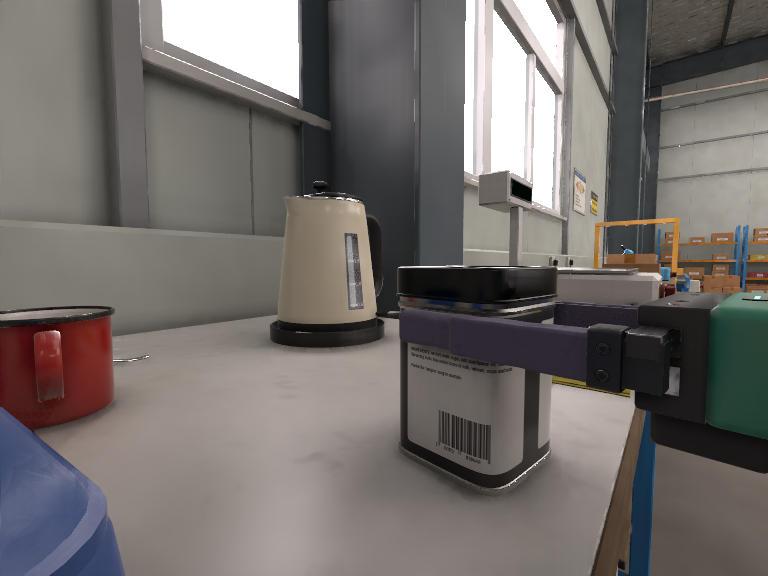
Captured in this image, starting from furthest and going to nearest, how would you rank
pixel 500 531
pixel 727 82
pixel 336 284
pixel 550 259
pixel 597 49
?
pixel 727 82 → pixel 597 49 → pixel 550 259 → pixel 336 284 → pixel 500 531

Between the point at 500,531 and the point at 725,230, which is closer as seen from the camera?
the point at 500,531

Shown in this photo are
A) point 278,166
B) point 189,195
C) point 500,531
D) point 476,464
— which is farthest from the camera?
point 278,166

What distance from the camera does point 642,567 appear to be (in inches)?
34.79

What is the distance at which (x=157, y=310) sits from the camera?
677 millimetres

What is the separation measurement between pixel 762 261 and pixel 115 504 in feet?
41.063

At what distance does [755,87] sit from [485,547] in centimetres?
1377.3

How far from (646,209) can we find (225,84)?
12.427 metres

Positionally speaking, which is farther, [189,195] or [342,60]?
[342,60]

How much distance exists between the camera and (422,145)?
32.27 inches

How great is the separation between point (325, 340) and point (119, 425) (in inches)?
10.49

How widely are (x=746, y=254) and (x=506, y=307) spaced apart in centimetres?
1233.6

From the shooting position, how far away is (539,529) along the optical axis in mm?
166

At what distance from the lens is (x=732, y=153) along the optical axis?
374.16 inches

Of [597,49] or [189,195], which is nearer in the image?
[189,195]

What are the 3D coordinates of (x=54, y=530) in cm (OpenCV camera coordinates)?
(-5.9, 4.3, 6.7)

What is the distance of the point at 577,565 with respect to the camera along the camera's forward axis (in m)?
0.147

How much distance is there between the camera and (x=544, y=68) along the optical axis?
3021mm

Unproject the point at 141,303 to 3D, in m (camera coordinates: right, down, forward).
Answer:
(-0.426, 0.027, 0.656)

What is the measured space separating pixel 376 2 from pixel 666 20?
36.949 ft

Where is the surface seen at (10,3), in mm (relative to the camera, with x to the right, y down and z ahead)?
(-605, -461, 605)

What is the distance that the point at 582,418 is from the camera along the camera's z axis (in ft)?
0.932

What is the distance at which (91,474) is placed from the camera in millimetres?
210
